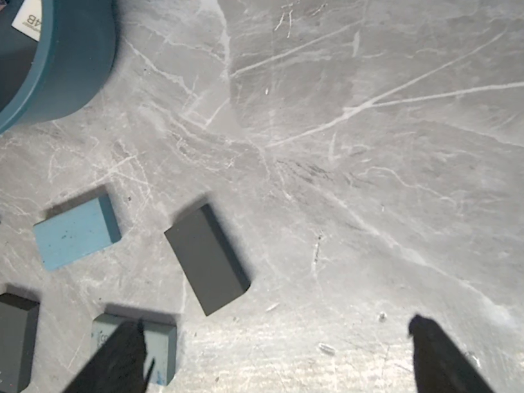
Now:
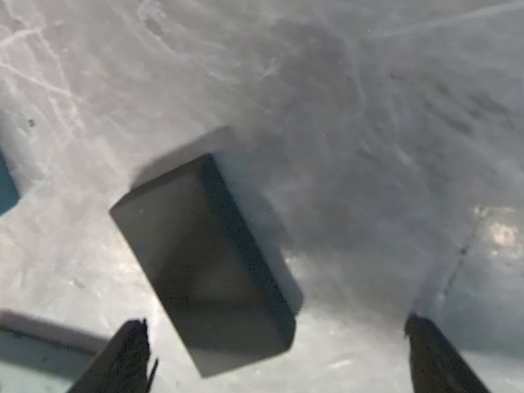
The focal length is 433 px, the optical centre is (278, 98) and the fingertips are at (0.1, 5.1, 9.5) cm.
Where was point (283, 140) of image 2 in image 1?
[238, 194]
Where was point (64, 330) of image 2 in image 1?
[138, 310]
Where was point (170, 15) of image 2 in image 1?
[189, 144]
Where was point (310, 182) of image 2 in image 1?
[251, 213]
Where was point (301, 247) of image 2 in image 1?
[250, 246]
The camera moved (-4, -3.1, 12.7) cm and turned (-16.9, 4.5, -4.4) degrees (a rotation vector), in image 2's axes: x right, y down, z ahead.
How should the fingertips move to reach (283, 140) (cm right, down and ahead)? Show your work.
Same point in image 1: (238, 194)
Lens distortion: small
Corrected for the turn = (238, 194) rotated by (16.9, -4.5, 4.4) degrees = (202, 60)
Parallax in x = 202 - 283 = -81 px
Pixels from centre = 202 - 278 = -76 px
Depth = (focal length * move right - pixels from centre * move ahead) / parallax = (433 * (-4) - (-76) * 12.7) / (-81) = (-1732 - (-965.2)) / (-81) = -766.8 / (-81) = 9.5 cm
Right of the camera = (x - centre x) * depth / focal length = (283 - 278) * 9.5 / 433 = 0.1 cm
Down from the camera = (y - centre y) * depth / focal length = (140 - 98) * 9.5 / 433 = 0.9 cm
Offset = (right, down, depth) - fingertips = (0.1, 0.9, 9.5) - (0.1, 5.1, 9.5) = (0.0, -4.2, 0.0) cm
Is that point where the fingertips would close? no
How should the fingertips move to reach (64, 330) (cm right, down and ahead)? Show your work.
Same point in image 1: (138, 310)
Lens distortion: small
Corrected for the turn = (138, 310) rotated by (16.9, -4.5, 4.4) degrees = (103, 160)
Parallax in y = 160 - 330 = -170 px
Pixels from centre = 160 - 98 = 62 px
Depth = (focal length * move down - pixels from centre * move ahead) / parallax = (433 * (-3.1) - 62 * 12.7) / (-170) = (-1342.3 - 787.4) / (-170) = -2129.7 / (-170) = 12.5 cm
Right of the camera ~ -6.2 cm
Down from the camera ~ 6.3 cm
Offset = (right, down, depth) - fingertips = (-6.2, 6.3, 12.5) - (0.1, 5.1, 9.5) = (-6.3, 1.2, 3.0) cm
Is that point where the fingertips would close? no
